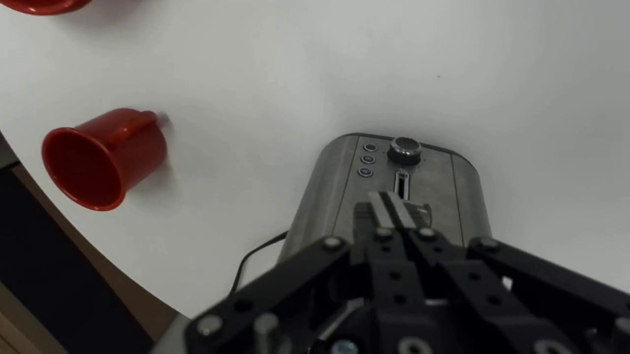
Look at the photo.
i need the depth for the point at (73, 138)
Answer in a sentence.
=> Measured from the camera, the point at (73, 138) is 37.0 cm away.
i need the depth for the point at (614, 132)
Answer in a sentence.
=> Measured from the camera, the point at (614, 132) is 29.5 cm away.
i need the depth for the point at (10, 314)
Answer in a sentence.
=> Measured from the camera, the point at (10, 314) is 74.6 cm away.
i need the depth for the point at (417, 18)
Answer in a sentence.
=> Measured from the camera, the point at (417, 18) is 29.0 cm away.
